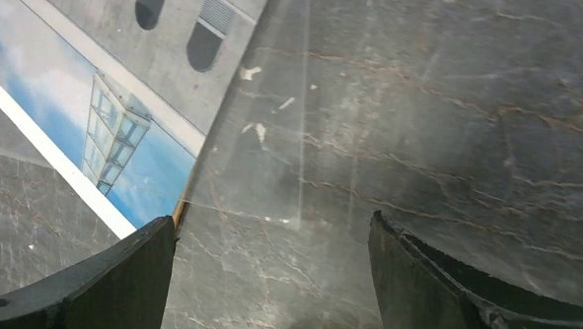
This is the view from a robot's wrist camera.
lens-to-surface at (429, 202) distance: 147mm
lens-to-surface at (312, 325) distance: 181mm
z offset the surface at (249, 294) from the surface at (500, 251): 58mm
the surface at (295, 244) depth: 178mm
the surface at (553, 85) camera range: 124mm
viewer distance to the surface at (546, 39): 123mm
